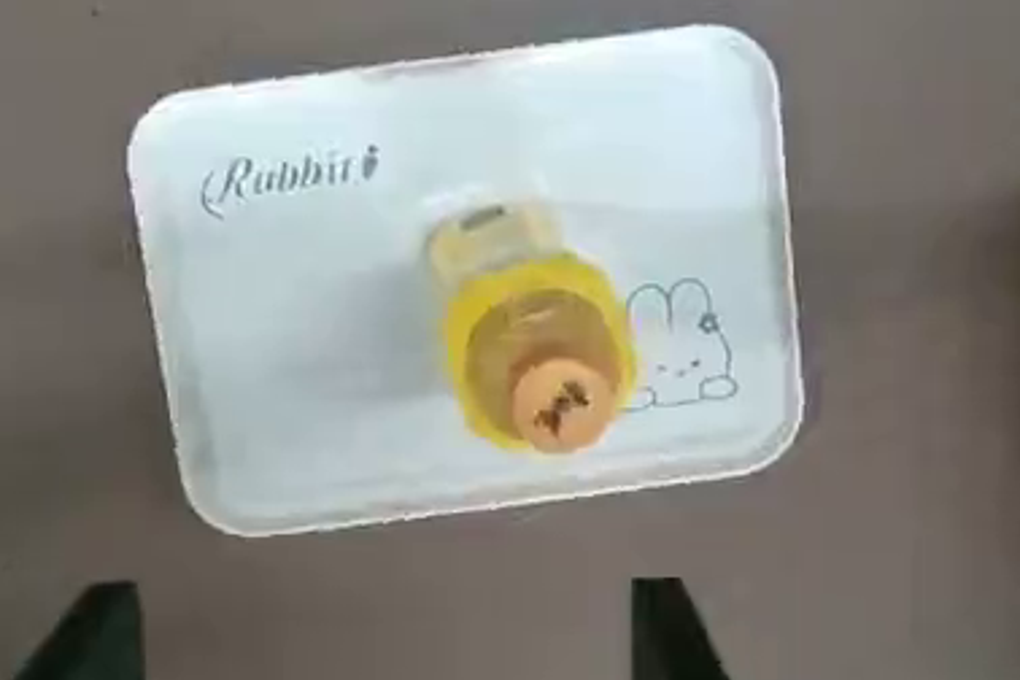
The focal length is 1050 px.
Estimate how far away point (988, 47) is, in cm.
49.3
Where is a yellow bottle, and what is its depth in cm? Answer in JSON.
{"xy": [535, 325], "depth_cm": 31.5}
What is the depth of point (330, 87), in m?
0.490
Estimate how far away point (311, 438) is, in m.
0.514
